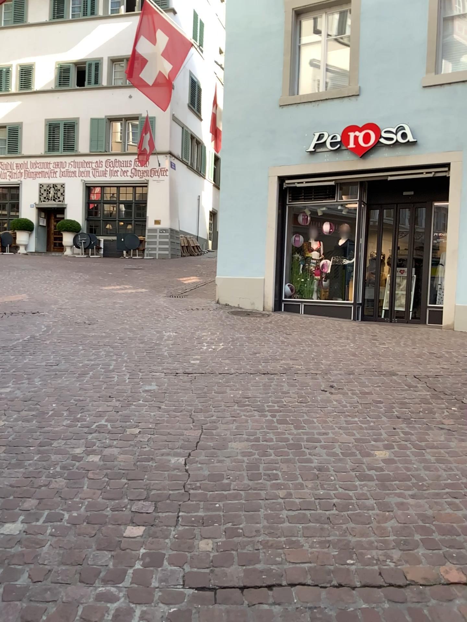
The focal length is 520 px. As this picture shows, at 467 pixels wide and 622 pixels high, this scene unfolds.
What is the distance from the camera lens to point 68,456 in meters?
3.10

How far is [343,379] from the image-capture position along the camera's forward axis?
4750mm

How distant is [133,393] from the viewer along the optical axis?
13.9 ft

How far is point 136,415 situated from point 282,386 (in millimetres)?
1382

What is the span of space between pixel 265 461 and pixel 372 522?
0.79 m

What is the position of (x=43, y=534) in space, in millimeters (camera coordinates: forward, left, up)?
(2338, 864, -1022)

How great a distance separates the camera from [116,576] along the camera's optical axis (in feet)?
6.86

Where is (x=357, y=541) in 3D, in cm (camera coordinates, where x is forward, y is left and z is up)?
(233, -55, -105)

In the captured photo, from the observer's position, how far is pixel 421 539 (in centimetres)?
235

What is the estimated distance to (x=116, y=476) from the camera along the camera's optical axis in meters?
2.88

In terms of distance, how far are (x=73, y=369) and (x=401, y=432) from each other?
2960 millimetres

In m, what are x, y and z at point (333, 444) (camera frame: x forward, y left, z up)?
(3.35, -0.64, -0.88)

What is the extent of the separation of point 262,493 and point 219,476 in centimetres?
30

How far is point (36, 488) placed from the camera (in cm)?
274

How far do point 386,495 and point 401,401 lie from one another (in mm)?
1555

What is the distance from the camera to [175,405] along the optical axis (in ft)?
13.2

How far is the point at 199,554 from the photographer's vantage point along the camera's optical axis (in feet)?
7.36
